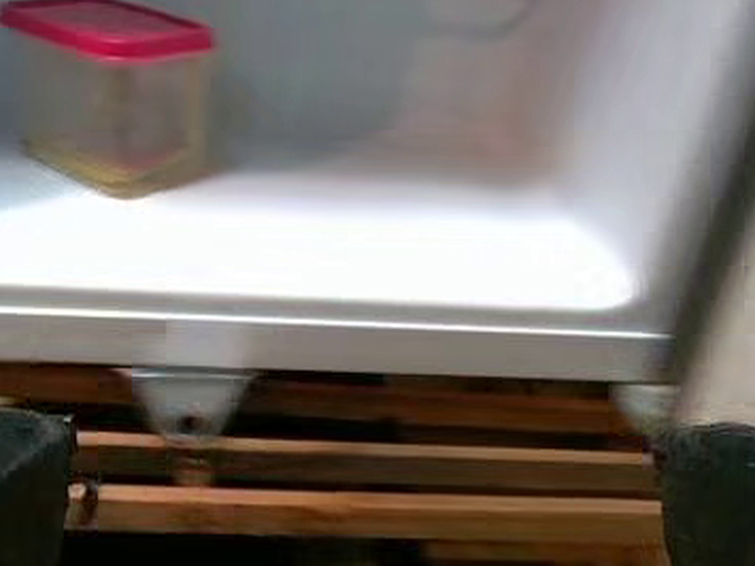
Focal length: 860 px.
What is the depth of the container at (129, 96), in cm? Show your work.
Real span ~ 8.2 cm
Opposite edges: (24, 96), (209, 96)
Span in pixels = 209 - 24 = 185 px
Distance from the camera = focal length * real span / span in pixels = 860 * 8.2 / 185 = 38.1 cm
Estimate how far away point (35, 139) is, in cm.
39.5
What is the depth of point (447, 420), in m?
0.345
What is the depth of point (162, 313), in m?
0.322
